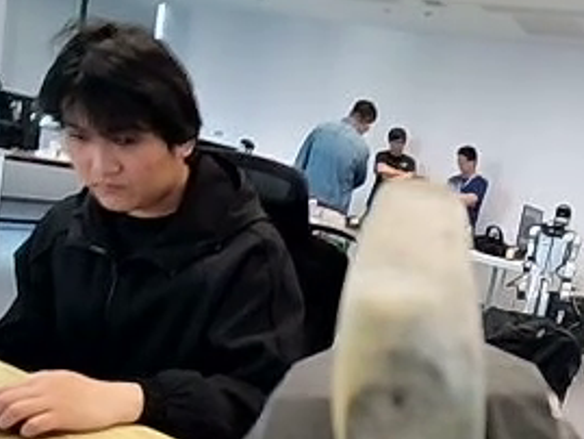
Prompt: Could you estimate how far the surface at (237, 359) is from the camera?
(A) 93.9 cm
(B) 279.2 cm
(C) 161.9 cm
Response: (A)

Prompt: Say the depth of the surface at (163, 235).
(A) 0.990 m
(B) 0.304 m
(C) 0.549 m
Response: (A)

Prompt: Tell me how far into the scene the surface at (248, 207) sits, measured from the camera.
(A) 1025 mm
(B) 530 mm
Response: (A)

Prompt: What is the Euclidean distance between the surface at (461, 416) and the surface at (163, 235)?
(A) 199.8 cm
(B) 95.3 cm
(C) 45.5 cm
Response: (B)

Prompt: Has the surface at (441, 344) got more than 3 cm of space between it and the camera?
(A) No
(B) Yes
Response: (B)

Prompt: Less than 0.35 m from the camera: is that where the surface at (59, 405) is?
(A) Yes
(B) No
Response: (B)

